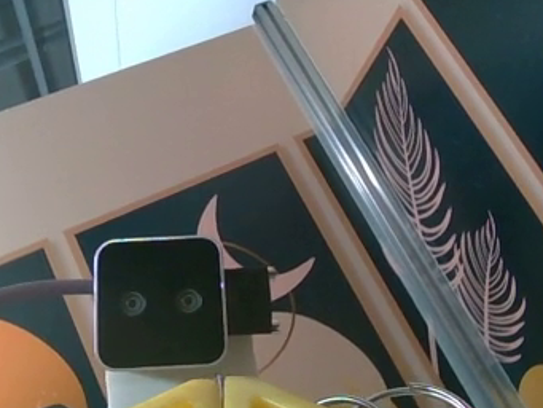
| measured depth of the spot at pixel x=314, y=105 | 91.4 centimeters |
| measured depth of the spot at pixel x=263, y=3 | 95.8 centimeters |
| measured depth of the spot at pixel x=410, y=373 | 83.8 centimeters |
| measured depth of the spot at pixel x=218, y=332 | 20.4 centimeters |
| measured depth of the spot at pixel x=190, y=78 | 91.0 centimeters |
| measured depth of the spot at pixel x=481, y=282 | 78.9 centimeters |
